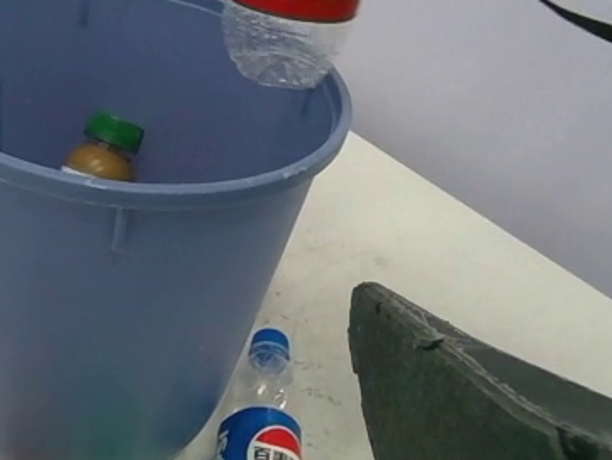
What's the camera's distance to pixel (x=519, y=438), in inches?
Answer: It's roughly 3.3 in from the lens.
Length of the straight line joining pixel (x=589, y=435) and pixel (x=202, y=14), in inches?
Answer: The distance is about 17.2 in.
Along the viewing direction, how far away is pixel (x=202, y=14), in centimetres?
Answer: Roughly 47.4 cm.
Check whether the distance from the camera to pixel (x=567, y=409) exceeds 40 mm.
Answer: Yes.
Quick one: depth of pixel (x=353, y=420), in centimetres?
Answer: 59.4 cm or so.
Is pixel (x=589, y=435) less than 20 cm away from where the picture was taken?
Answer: Yes.
